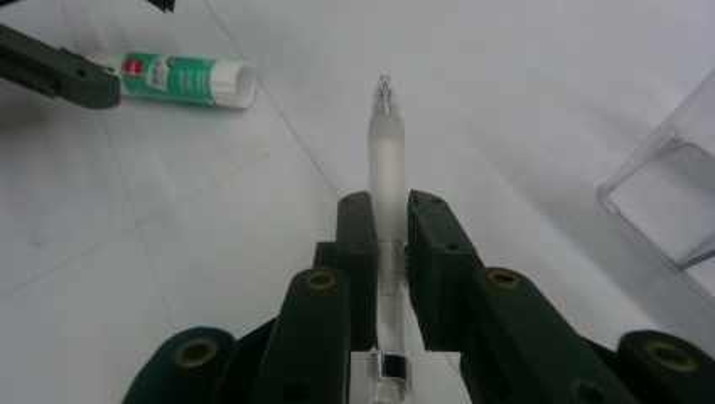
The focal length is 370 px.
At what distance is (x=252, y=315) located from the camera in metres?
0.16

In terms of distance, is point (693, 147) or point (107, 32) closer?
point (693, 147)

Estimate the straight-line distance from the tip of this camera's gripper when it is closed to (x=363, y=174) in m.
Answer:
0.07

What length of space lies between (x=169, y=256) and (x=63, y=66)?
0.289 ft

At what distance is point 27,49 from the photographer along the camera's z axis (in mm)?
128

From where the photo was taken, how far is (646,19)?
0.705 ft

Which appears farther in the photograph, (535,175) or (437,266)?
(535,175)

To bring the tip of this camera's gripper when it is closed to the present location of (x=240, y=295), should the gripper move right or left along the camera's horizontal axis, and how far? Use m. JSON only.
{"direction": "left", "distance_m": 0.060}

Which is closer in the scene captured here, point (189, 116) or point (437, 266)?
point (437, 266)

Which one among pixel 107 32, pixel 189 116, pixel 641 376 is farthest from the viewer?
pixel 107 32

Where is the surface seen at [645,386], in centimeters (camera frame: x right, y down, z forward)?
(4.0, 2.6, 5.1)

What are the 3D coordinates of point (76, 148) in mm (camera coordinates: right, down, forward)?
(-162, -30, 210)

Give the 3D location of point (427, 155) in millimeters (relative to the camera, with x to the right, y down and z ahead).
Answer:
(36, -23, 186)

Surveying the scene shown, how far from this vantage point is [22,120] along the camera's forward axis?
8.83 inches

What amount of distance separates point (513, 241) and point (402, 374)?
10.0 centimetres

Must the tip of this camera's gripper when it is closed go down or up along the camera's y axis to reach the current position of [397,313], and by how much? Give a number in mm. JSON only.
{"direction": "down", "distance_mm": 20}

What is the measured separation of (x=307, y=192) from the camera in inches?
7.19

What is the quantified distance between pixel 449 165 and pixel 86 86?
15.7cm

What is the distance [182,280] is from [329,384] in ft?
0.47

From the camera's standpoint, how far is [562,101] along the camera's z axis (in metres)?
0.19

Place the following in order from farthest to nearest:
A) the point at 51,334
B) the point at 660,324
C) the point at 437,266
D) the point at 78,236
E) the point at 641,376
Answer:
the point at 78,236 > the point at 51,334 > the point at 660,324 > the point at 437,266 > the point at 641,376

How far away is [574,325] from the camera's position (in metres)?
0.14

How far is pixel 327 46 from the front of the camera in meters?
0.23

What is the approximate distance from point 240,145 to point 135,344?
0.350 ft

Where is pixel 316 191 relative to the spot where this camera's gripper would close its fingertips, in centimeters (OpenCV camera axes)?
(-2.9, -1.2, 7.0)

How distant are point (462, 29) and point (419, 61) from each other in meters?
0.04

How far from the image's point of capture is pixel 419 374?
14.1cm
